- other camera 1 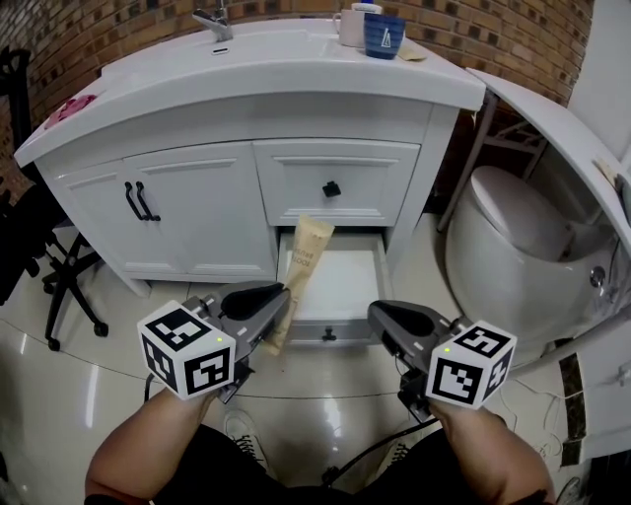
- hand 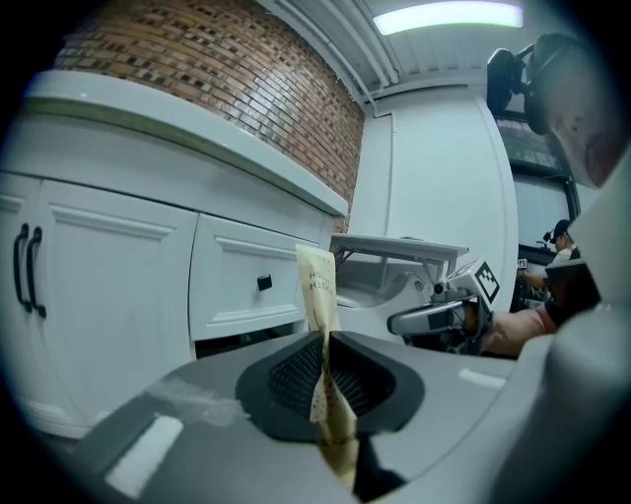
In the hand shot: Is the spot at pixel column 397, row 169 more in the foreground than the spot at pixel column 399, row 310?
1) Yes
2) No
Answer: 2
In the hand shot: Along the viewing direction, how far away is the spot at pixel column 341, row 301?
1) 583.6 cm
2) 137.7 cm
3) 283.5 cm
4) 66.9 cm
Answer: 4
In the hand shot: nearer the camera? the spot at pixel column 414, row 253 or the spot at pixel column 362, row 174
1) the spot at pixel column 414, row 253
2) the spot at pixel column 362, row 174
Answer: 1
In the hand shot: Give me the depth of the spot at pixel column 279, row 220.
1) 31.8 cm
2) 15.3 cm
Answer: 1
